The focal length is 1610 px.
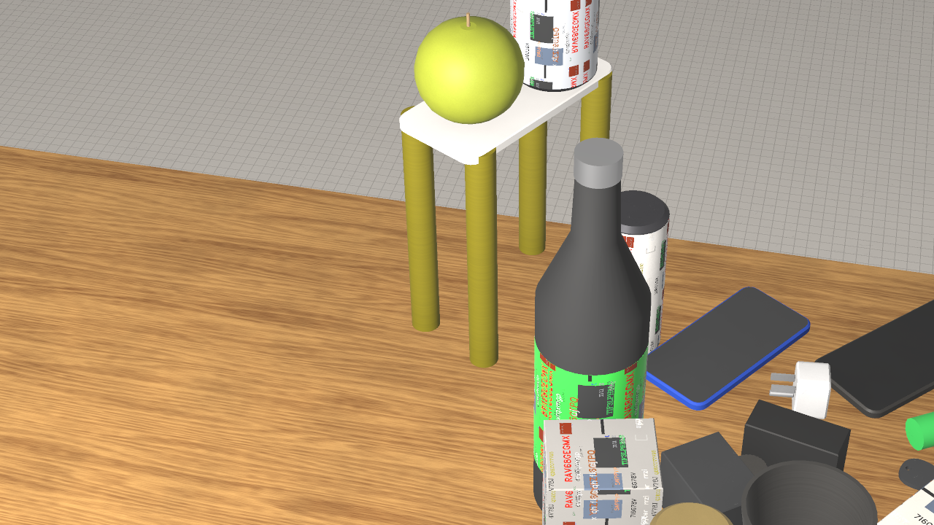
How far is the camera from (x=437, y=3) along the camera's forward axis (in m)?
3.291

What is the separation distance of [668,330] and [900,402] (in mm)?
191

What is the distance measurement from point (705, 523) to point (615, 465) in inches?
3.08

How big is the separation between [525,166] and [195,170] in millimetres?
1625

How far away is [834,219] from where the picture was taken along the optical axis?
106.65 inches

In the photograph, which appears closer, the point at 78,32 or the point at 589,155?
the point at 589,155

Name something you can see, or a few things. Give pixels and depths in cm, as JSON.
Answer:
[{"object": "phone", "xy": [724, 348], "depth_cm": 127.0}, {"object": "box", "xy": [705, 475], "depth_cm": 110.5}]

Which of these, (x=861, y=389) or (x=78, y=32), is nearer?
(x=861, y=389)

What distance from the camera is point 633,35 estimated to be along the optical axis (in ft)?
10.428

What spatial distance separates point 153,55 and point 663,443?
2.169 meters

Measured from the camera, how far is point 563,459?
1023 millimetres

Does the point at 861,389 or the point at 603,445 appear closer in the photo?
the point at 603,445

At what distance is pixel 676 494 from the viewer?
112.0 cm

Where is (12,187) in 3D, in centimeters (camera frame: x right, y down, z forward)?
(-41.6, -6.8, 146.9)

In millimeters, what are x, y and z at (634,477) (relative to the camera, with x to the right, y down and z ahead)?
(105, 136, 1009)

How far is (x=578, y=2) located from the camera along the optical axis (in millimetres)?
1152

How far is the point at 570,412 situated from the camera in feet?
3.506

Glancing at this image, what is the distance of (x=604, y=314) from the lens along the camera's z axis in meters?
1.017
